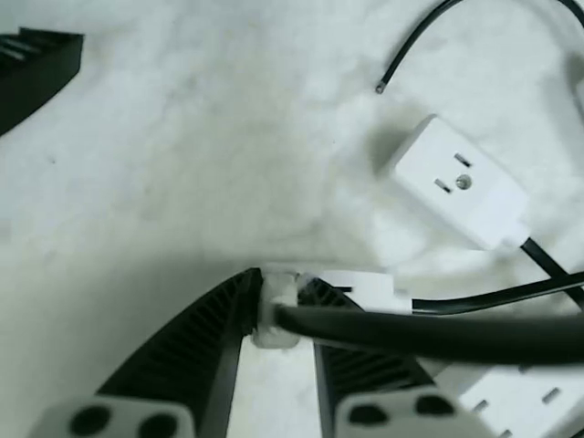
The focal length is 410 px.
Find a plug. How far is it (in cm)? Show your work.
Location: (465, 191)
Edge pixels: (405, 142), (525, 241)
Span in the image = √((525 − 405)² + (241 − 142)²) = 156 px
Real span ≈ 5.9 cm
Depth = focal length × real span / span in the image = 410 × 5.9 / 156 = 15.5 cm
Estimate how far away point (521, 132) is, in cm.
17.1
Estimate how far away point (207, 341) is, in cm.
9.7
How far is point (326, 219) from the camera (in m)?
0.17
